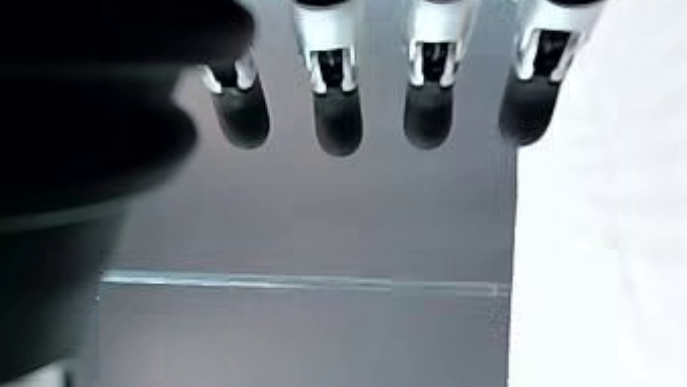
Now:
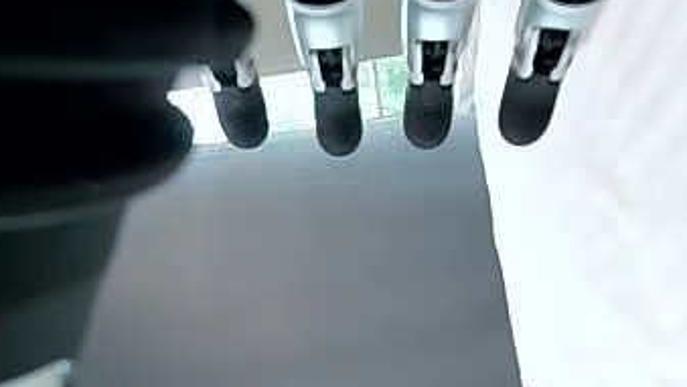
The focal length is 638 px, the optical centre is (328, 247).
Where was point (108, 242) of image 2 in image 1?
on the gripper
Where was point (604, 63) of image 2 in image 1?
[609, 131]
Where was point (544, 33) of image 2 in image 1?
on the gripper
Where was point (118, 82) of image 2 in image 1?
on the gripper
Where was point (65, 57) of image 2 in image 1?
on the gripper
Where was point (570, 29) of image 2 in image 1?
on the gripper
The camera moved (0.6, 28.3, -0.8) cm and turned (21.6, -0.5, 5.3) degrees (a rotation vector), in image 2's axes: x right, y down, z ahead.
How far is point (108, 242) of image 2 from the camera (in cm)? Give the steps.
Match in image 1: it moves with the camera, so can't triangulate
Depth by eye ≈ 8.3 cm
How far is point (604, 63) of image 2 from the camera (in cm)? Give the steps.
Match in image 1: (609, 131)
Lens distortion: small
With the camera's turn undone = (609, 131) rotated by (-21.6, 0.5, -5.3) degrees = (614, 348)
Parallax in y = 348 - 63 = 285 px
Pixels from centre = 348 - 247 = 101 px
Depth = (focal length × move down - pixels from centre × move ahead) / parallax = (638 × 28.3 - 101 × (-0.8)) / 285 = (18055.4 - (-80.8)) / 285 = 18136.2 / 285 = 63.6 cm
